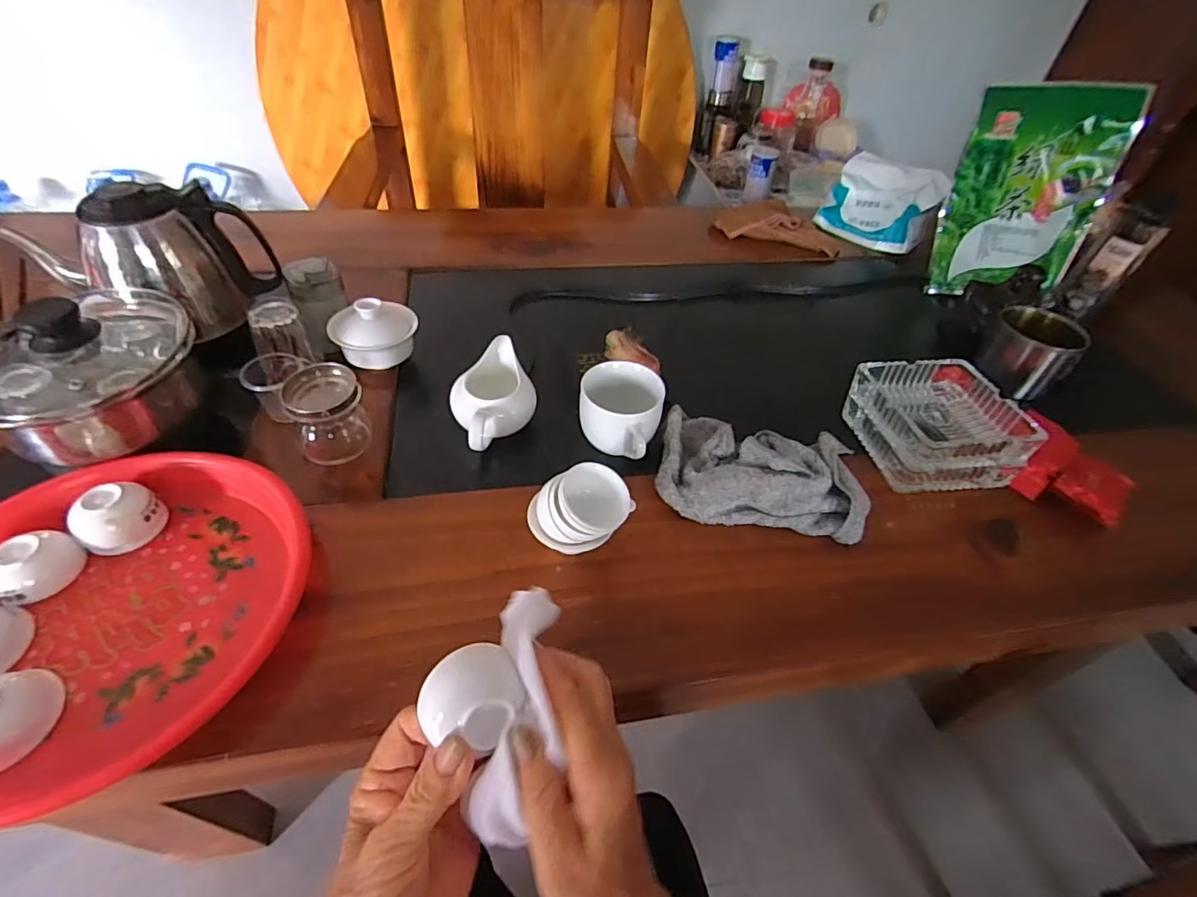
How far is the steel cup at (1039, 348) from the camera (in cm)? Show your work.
Endpoints: (1050, 310), (1007, 398)
Physical span ≈ 11.1 cm
Apparent span = √((1050 − 1007)² + (398 − 310)²) = 98 px
Focal length ≈ 540 px
Depth = focal length × physical span ÷ apparent span = 540 × 11.1 ÷ 98 = 61.2 cm
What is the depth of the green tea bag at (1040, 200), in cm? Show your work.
Endpoints: (926, 291), (1154, 88)
Physical span ≈ 39.6 cm
Apparent span = √((1154 − 926)² + (291 − 88)²) = 305 px
Depth = focal length × physical span ÷ apparent span = 540 × 39.6 ÷ 305 = 70.1 cm
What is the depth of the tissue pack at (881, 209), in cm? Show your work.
Endpoints: (912, 166), (863, 248)
Physical span ≈ 14.8 cm
Apparent span = √((912 − 863)² + (248 − 166)²) = 96 px
Depth = focal length × physical span ÷ apparent span = 540 × 14.8 ÷ 96 = 83.2 cm
